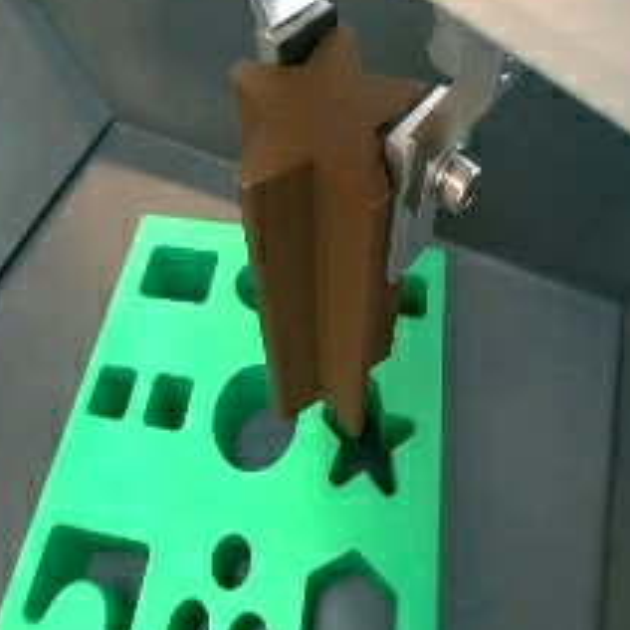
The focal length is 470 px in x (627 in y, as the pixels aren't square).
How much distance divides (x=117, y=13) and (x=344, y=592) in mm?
407

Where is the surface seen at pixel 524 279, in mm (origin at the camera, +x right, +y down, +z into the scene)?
(169, -22, 370)

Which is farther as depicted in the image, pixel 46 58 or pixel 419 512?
pixel 46 58

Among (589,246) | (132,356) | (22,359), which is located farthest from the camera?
(22,359)

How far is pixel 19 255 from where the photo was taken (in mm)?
424

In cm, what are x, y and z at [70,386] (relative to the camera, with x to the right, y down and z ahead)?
(-18.9, 4.1, 36.6)

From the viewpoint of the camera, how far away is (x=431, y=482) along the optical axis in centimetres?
26.5

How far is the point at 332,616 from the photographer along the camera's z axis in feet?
0.920

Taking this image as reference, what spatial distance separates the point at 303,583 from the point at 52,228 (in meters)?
0.342

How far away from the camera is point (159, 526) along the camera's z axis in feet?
0.881

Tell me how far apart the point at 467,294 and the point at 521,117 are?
0.107 m

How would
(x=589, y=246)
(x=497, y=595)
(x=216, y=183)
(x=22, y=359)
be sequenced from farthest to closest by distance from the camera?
1. (x=216, y=183)
2. (x=22, y=359)
3. (x=589, y=246)
4. (x=497, y=595)

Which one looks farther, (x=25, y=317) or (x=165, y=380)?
(x=25, y=317)

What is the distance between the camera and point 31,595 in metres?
0.262

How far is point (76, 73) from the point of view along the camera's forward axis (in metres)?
0.468

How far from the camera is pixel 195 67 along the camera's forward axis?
408 mm

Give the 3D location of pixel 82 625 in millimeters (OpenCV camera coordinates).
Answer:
(-122, 122, 252)

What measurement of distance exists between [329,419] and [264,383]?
0.175ft

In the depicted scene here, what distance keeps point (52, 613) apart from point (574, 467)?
0.322 metres

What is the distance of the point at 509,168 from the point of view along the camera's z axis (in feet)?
1.114

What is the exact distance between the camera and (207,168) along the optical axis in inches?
17.66

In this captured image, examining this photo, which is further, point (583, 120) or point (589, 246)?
point (589, 246)

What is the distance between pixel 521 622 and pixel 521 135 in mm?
239
